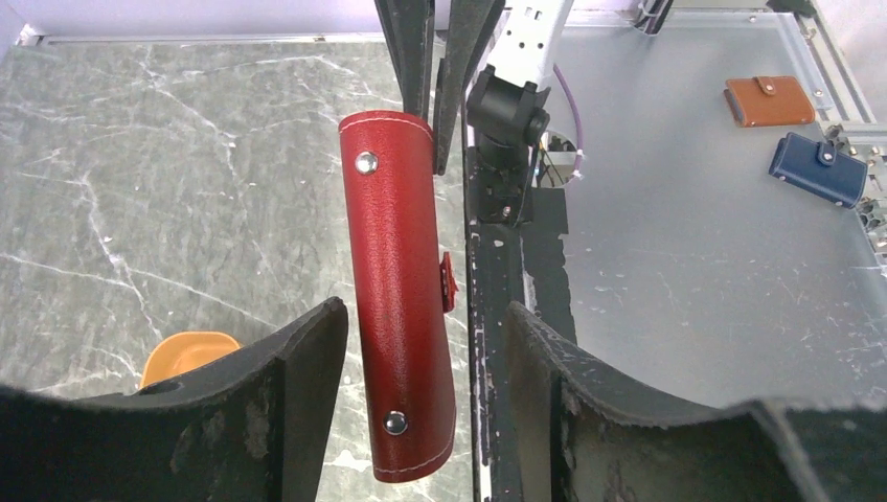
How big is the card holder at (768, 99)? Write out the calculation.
True size ≈ 11.4 cm
Edges: (729, 103), (808, 99)
Size in the image = √((808 - 729)² + (103 - 99)²) = 79 px
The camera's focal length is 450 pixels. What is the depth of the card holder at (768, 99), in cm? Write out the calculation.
Distance from the camera = focal length · true size / size in the image = 450 · 11.4 / 79 = 64.9 cm
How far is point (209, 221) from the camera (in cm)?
57.5
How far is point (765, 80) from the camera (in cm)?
64.5
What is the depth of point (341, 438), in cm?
47.0
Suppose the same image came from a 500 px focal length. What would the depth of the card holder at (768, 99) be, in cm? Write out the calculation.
Distance from the camera = focal length · true size / size in the image = 500 · 11.4 / 79 = 72.2 cm
